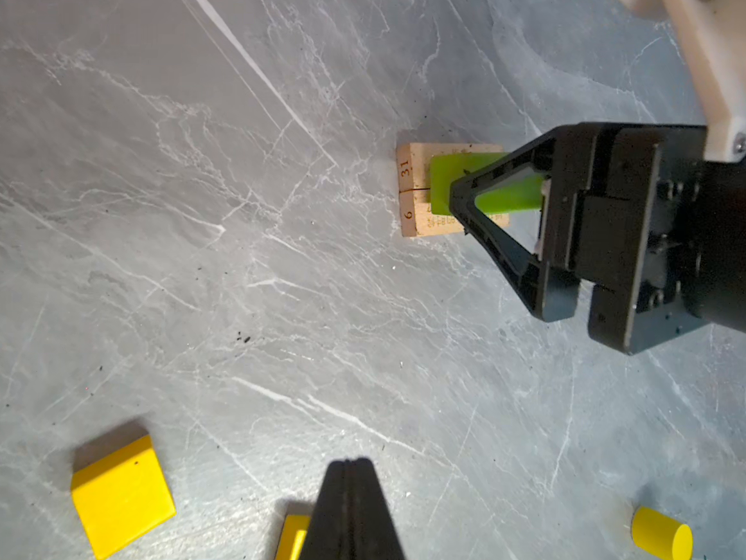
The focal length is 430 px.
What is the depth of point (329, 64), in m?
0.237
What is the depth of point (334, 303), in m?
0.232
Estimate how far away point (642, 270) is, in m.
0.127
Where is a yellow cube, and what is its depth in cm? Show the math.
Position in the image: (120, 492)
Edges: (102, 458), (142, 535)
Size in pixels = sqrt((142 - 102)**2 + (535 - 458)**2) = 87 px
Physical size ~ 3.3 cm
Depth = focal length * physical size / size in pixels = 430 * 3.3 / 87 = 16.3 cm
